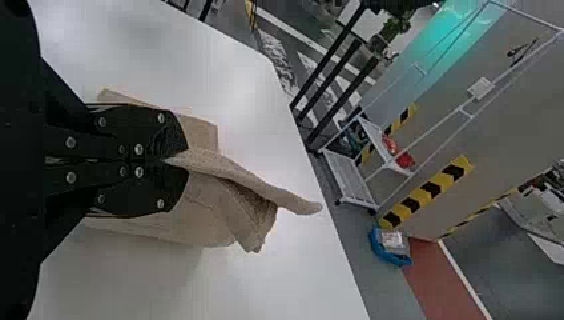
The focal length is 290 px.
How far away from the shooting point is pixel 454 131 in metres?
2.033

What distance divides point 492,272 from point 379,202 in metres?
1.768

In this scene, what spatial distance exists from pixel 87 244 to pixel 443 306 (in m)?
2.425

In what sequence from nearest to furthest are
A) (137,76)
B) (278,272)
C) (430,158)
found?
(278,272) → (137,76) → (430,158)

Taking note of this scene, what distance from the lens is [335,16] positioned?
856.1 cm

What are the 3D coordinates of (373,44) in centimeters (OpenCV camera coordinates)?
(285.2, -374.6, 945.8)

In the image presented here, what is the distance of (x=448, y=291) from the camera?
7.335 ft

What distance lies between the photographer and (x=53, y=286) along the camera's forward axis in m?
0.234

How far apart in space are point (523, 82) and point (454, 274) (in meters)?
1.643

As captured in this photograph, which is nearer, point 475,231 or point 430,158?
point 430,158

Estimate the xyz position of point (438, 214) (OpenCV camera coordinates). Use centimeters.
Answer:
(122.3, 44.4, 231.2)

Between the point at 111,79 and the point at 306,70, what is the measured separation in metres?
4.000

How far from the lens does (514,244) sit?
166.00 inches

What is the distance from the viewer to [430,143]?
2.159 m

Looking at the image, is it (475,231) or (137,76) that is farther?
(475,231)

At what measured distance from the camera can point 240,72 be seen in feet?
2.450

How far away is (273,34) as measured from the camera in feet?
15.025

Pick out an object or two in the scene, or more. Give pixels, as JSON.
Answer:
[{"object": "towel", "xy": [220, 174]}]
